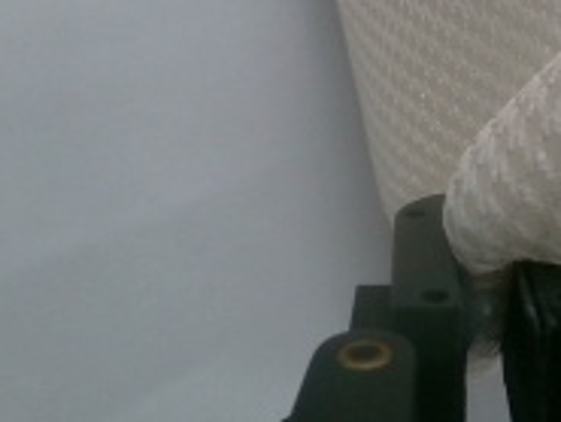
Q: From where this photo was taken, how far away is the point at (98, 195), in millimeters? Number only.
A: 158
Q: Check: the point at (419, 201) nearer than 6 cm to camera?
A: no
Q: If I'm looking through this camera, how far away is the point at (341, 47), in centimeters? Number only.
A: 19.8
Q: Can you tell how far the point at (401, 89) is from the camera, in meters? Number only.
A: 0.157
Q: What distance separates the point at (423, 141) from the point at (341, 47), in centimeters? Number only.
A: 6.0
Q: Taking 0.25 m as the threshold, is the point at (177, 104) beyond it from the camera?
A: no
